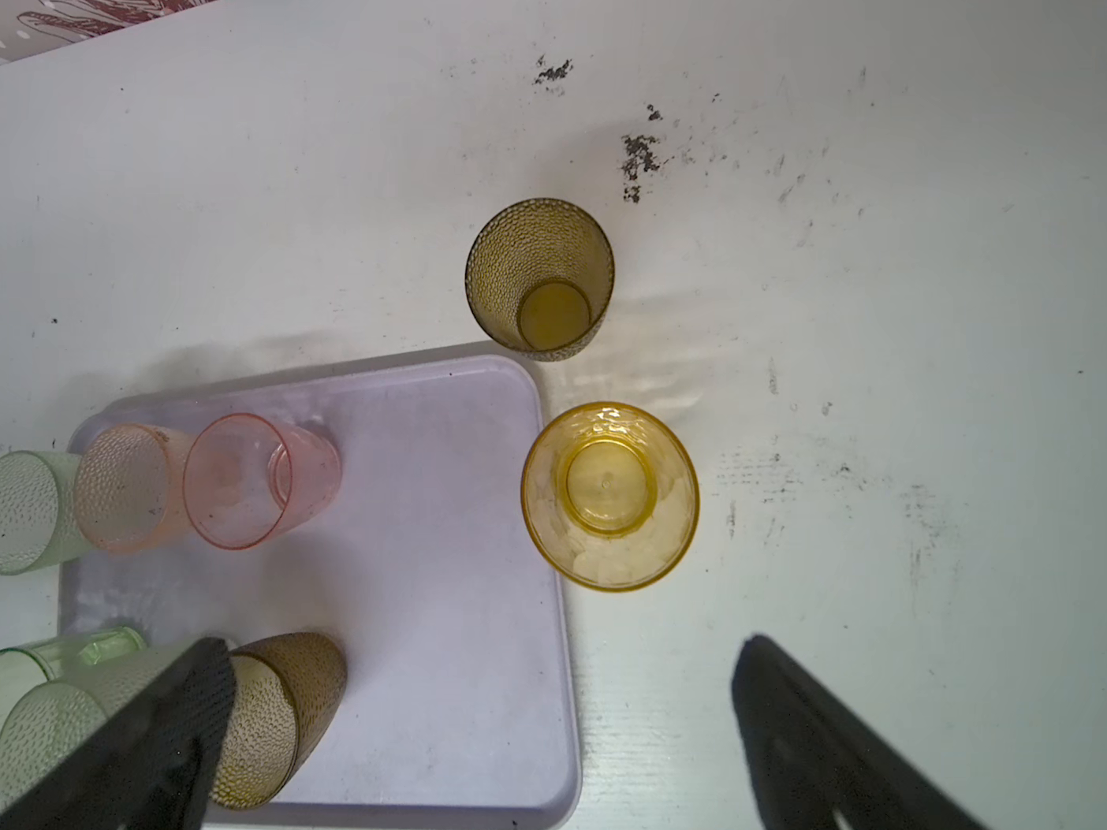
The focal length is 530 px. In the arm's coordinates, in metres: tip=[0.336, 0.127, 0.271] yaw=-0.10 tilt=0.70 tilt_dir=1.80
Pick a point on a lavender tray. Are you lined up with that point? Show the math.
Lavender tray: pixel (449, 550)
Where the gripper would land, going straight down: (585, 523)
Error right in the picture ≈ -0.090 m
Error up in the picture ≈ -0.018 m
Picture right, in the arm's axes = (cos(yaw), sin(yaw)) = (cos(-0.10), sin(-0.10)) = (0.995, -0.100)
Picture up, in the arm's axes = (-sin(yaw), cos(yaw)) = (0.100, 0.995)
Move = error right × picture right + error up × picture up = -0.090 × (0.995, -0.100) + (-0.018) × (0.100, 0.995) = (-0.091, -0.009) m
Goal = tip + move = (0.336, 0.127) + (-0.091, -0.009) = (0.245, 0.118) m
Length of the move = √((-0.091)² + (-0.009)²) = 0.091 m
Lined up (within 0.02 m)? 0.091 ≥ 0.02, so no
